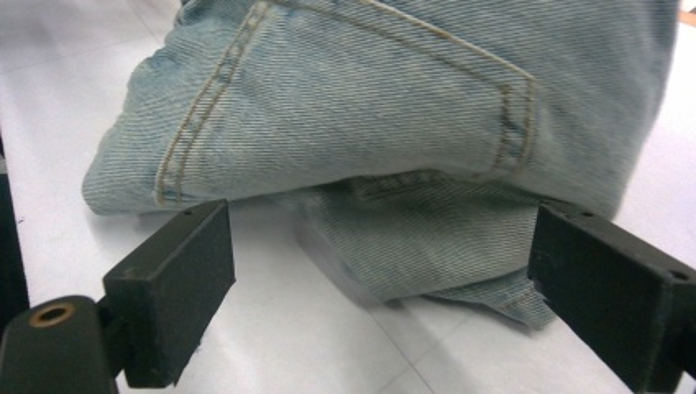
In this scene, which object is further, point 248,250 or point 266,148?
point 248,250

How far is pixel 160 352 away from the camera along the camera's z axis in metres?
0.062

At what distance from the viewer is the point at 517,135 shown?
9.9 centimetres

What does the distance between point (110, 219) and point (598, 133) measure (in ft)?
0.663

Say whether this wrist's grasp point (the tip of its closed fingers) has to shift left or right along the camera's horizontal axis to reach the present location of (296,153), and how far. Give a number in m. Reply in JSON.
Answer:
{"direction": "left", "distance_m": 0.024}

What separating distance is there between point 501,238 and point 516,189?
0.060 feet

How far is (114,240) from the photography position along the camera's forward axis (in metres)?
0.164

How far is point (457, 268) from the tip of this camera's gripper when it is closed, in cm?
4.0

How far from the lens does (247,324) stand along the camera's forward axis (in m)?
0.142

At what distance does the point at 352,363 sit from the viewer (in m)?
0.134

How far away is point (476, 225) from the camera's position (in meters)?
0.131

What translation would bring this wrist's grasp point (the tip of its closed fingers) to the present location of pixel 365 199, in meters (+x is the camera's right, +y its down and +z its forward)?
(-0.001, -0.005, 0.039)

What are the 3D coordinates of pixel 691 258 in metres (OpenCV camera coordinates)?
(0.160, 0.029, 0.165)

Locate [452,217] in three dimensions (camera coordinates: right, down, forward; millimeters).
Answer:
(40, 8, 137)

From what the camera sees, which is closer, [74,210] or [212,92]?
[212,92]

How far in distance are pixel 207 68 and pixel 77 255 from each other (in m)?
0.105

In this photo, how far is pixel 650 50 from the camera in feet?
0.340

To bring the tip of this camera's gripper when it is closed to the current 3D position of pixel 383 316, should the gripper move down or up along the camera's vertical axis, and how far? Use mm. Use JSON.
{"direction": "down", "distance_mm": 42}

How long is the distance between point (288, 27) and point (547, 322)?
0.468 feet

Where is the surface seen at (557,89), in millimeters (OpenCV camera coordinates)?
(57, -29, 97)

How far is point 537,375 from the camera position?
13.2 centimetres

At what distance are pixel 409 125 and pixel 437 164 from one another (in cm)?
1.8

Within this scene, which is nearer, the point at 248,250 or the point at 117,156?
the point at 117,156

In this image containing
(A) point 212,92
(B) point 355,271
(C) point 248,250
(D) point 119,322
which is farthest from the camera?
(C) point 248,250

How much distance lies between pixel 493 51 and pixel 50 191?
21.3 centimetres

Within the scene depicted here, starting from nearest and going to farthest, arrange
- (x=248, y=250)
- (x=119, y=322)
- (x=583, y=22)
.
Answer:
(x=119, y=322), (x=583, y=22), (x=248, y=250)

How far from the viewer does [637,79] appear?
4.05 inches
